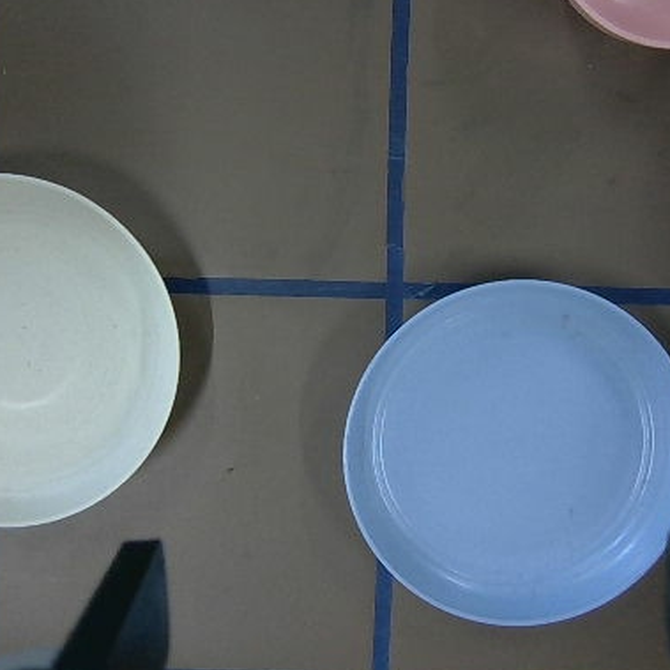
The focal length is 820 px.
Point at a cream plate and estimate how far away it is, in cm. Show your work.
Position in the image: (2, 347)
Edges: (1, 174), (1, 527)
Apparent size = 527 - 174 = 353 px
True size ≈ 20.3 cm
Depth = focal length * true size / apparent size = 820 * 20.3 / 353 = 47.2 cm
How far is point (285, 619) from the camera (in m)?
0.498
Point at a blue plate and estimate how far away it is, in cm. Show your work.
Position in the image: (522, 449)
Edges: (441, 610), (597, 297)
Apparent size = sqrt((597 - 441)^2 + (610 - 297)^2) = 350 px
True size ≈ 20.6 cm
Depth = focal length * true size / apparent size = 820 * 20.6 / 350 = 48.3 cm
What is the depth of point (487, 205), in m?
0.483
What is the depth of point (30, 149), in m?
0.481
